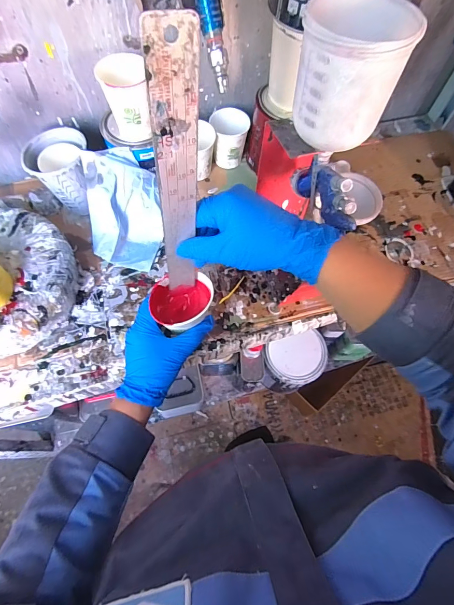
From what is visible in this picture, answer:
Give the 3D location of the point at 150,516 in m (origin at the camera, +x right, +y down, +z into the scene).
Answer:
(-0.072, 0.200, 0.330)

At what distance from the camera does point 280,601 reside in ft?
0.75

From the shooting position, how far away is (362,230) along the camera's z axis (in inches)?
24.50

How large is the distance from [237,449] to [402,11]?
0.45m

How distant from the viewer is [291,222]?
12.07 inches

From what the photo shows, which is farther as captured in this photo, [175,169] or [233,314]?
[233,314]

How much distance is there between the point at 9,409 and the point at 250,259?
0.41 meters

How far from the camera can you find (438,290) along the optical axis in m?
0.29

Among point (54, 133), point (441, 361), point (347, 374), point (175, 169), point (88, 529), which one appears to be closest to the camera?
point (175, 169)

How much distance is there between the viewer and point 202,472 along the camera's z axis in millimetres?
364

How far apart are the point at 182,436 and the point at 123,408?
0.98m

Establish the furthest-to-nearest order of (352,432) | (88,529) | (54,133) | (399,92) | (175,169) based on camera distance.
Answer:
1. (352,432)
2. (399,92)
3. (54,133)
4. (88,529)
5. (175,169)

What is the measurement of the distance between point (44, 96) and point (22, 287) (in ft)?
0.97

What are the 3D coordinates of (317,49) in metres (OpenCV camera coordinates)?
(0.077, -0.215, 0.279)

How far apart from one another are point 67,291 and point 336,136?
1.334 ft

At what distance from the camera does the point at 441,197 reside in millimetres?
678

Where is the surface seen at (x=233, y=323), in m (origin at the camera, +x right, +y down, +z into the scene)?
(0.012, 0.031, 0.530)

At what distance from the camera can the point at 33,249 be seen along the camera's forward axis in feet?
1.61

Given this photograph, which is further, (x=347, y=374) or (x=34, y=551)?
(x=347, y=374)

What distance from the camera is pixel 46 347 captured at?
0.51 meters

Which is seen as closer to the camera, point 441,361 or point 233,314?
point 441,361

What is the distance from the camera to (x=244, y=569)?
255 mm

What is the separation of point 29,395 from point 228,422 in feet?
3.06
